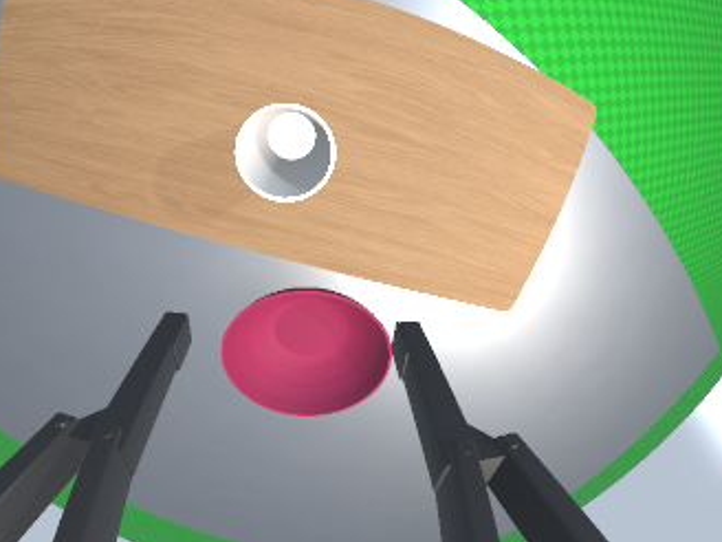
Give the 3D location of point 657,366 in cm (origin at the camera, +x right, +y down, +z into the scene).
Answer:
(59.4, 20.3, 58.0)

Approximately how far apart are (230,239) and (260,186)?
11.9 centimetres

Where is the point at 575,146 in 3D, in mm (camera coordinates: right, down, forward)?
(238, -124, 350)

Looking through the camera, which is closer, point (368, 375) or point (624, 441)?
point (368, 375)

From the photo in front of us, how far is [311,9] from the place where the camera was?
26.2 centimetres

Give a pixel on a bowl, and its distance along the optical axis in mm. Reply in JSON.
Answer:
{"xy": [307, 351], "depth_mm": 429}

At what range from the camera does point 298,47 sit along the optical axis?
27.7 centimetres

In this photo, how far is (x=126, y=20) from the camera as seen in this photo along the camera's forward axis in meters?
0.237

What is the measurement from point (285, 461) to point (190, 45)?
0.585m

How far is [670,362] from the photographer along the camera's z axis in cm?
58.6

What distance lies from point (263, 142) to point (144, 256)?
188 millimetres

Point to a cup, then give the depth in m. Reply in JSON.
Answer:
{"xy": [285, 153], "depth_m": 0.318}

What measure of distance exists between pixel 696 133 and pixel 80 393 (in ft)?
8.018

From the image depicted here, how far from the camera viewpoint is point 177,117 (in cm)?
29.1

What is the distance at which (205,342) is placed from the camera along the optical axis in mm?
418

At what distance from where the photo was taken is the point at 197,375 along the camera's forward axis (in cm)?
44.3

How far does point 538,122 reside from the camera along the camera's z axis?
1.093ft
